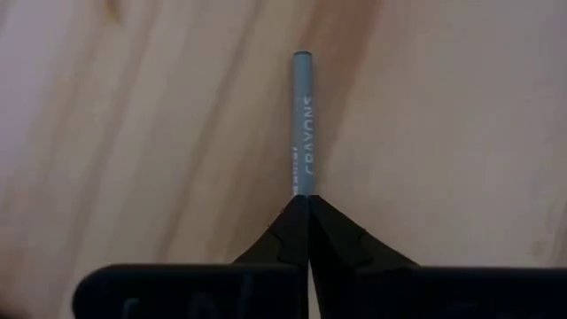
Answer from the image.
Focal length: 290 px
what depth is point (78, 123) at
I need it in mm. 112 millimeters
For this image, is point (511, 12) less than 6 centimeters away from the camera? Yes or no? no
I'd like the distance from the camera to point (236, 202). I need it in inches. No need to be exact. 5 inches
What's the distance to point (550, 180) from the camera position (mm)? 125 millimeters
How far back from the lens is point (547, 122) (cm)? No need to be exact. 13 centimeters
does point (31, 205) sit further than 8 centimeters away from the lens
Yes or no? yes
